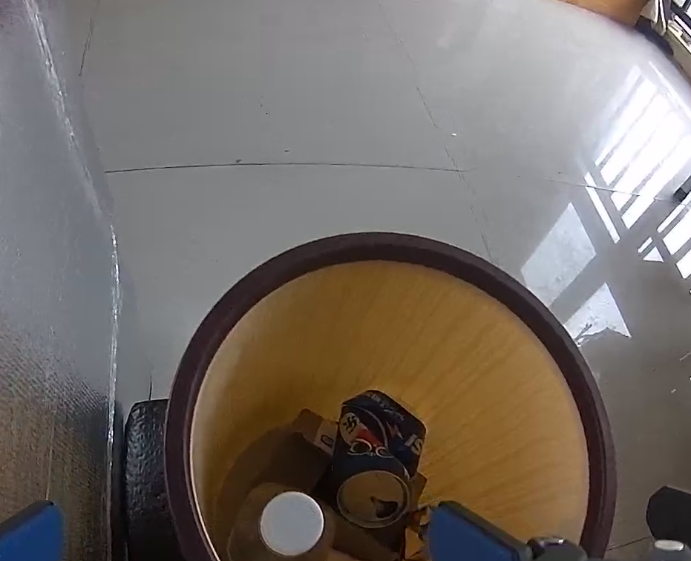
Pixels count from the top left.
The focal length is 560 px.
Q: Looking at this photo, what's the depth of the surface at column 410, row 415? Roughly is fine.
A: It's 451 mm away.
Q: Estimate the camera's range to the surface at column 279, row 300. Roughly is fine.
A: Somewhere near 314 mm.
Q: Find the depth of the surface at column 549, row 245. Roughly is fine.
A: 1140 mm.
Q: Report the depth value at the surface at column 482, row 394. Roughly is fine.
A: Its depth is about 391 mm.
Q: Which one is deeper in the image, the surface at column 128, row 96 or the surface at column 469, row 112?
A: The surface at column 469, row 112.
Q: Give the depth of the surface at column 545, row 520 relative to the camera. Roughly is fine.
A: I'd estimate 316 mm.
